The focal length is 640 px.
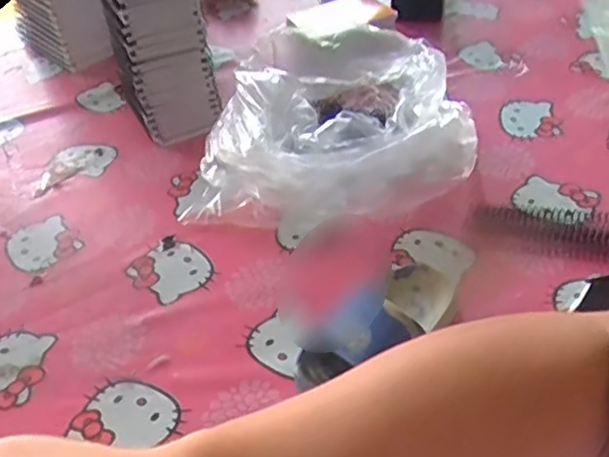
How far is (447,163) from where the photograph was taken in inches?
27.75

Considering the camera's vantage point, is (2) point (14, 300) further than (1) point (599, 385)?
Yes

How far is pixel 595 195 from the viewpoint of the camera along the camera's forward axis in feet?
2.23

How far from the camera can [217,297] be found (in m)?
0.62

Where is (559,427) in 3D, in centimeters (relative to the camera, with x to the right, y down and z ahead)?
(10.5, 8.2, 26.5)

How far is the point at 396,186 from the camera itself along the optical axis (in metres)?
0.69

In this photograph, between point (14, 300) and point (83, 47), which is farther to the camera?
point (83, 47)

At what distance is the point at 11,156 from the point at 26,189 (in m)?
0.09

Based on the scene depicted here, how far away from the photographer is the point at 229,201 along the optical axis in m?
0.68

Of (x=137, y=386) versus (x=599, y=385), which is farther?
(x=137, y=386)

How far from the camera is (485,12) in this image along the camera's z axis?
102.2cm

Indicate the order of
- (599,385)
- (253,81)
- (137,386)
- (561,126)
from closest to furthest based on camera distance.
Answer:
(599,385)
(137,386)
(253,81)
(561,126)

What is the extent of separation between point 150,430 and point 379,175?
0.34 meters

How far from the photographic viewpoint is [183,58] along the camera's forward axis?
2.486 ft

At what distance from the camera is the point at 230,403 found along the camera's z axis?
20.98 inches

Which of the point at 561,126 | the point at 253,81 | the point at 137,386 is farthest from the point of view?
the point at 561,126

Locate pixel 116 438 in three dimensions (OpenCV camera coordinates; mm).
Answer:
(-152, 170, 518)

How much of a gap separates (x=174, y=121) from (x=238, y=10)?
0.39 m

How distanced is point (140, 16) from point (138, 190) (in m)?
0.19

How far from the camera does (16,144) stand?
839 mm

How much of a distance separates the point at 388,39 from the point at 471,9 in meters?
0.35

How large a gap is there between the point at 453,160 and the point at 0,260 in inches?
19.61

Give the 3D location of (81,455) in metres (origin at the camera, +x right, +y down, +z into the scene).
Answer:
(-0.072, 0.073, 0.206)
